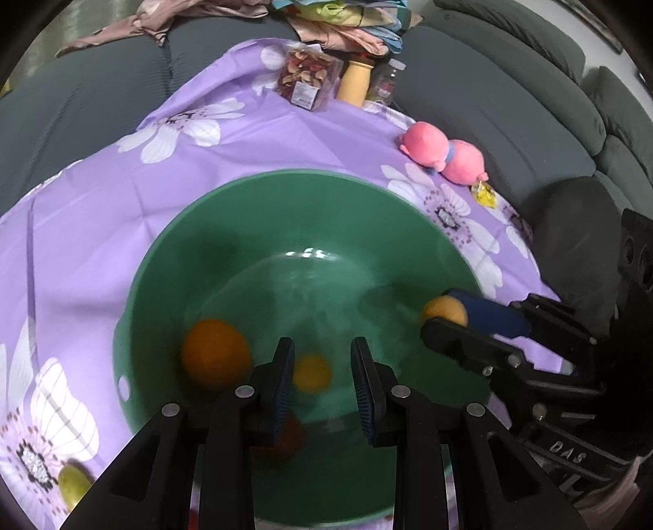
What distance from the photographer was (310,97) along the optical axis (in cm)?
37.4

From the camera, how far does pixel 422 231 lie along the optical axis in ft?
0.559

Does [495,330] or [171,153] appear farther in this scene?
[171,153]

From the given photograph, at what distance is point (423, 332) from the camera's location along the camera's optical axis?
4.48 inches

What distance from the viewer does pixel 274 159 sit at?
273 mm

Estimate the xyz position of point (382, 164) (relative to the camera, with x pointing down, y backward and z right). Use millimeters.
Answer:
(-181, -359, 89)

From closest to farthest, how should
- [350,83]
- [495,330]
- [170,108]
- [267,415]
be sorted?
[267,415] < [495,330] < [170,108] < [350,83]

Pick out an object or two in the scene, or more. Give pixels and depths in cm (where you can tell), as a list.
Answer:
- small yellow fruit (312, 373): 16.1 cm
- grey sofa (509, 102)
- green bowl (285, 212): 17.7 cm
- purple flowered cloth (244, 138): 28.3 cm

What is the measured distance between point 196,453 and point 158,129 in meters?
0.400

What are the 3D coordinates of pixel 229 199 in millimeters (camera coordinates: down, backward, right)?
(-50, -145, -60)

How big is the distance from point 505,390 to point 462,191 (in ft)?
1.511

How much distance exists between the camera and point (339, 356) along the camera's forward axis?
180 mm

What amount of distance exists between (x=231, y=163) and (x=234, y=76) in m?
0.254

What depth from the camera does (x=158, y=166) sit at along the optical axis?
230mm

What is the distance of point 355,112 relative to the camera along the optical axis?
0.458 m

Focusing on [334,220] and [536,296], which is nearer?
[536,296]

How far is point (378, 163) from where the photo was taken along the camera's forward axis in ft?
1.171

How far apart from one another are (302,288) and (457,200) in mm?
351
